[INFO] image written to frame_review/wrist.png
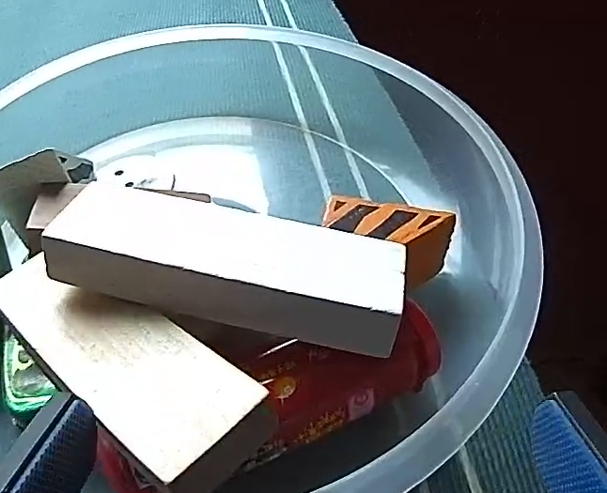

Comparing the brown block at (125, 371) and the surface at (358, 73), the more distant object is the surface at (358, 73).
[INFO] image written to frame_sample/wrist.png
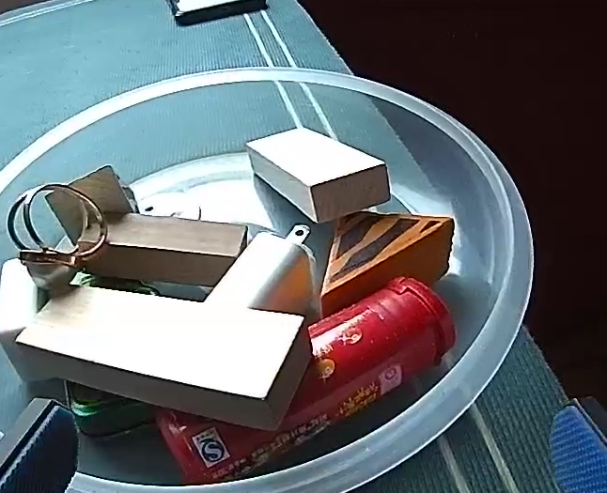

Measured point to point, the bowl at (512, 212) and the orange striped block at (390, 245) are 4.6 centimeters apart.
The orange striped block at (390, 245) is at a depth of 19.5 centimeters.
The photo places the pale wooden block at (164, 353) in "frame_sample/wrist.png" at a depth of 15.2 centimeters.
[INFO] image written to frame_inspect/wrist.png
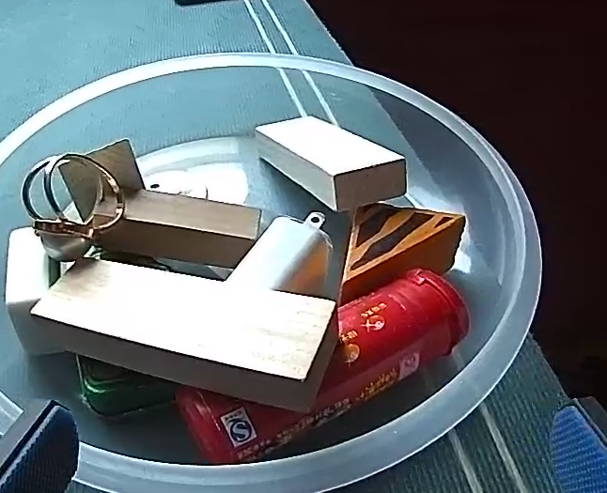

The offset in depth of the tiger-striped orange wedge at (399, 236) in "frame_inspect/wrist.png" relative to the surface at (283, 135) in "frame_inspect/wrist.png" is -5.1 centimeters.
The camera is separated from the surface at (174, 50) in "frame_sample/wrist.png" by 40.8 centimeters.
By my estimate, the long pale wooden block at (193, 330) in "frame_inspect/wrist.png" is 15.4 centimeters from the camera.
